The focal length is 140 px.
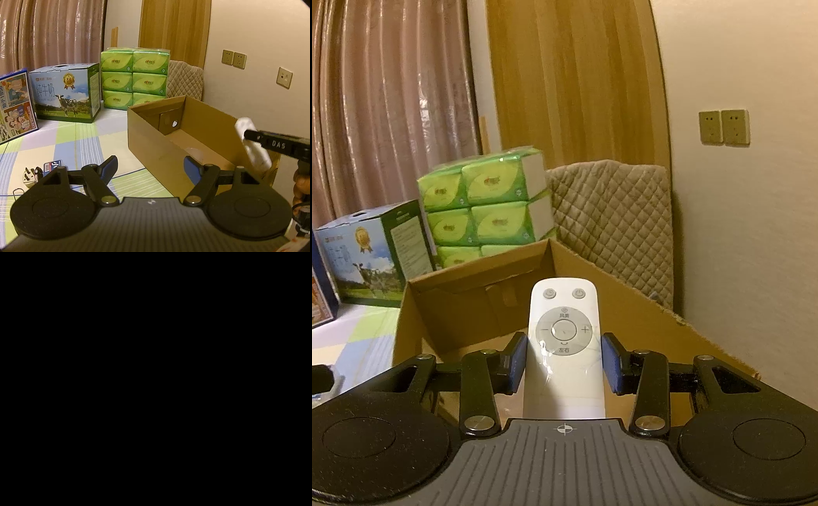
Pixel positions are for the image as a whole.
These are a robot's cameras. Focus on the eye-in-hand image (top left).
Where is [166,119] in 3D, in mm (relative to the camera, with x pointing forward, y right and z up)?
(437, 45, 9)

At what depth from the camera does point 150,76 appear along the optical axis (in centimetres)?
51.7

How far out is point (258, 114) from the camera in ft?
2.11

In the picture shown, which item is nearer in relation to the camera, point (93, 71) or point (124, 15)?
point (93, 71)

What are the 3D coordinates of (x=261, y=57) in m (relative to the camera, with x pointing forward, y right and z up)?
(0.545, 0.591, 0.347)

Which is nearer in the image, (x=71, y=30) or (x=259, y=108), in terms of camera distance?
(x=259, y=108)

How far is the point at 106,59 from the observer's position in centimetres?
50.1

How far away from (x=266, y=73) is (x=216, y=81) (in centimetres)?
36.4

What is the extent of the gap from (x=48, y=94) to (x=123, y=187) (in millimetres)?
425

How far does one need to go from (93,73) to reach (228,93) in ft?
2.52

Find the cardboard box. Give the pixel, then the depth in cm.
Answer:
(151,143), 28.7 cm

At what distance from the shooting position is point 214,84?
87.8 cm

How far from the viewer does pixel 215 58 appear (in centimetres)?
82.0

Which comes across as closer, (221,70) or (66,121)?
(66,121)

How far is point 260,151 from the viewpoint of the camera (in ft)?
0.60

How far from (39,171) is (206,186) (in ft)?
1.11

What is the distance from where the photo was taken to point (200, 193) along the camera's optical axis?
65mm

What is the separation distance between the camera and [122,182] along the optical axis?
0.30m
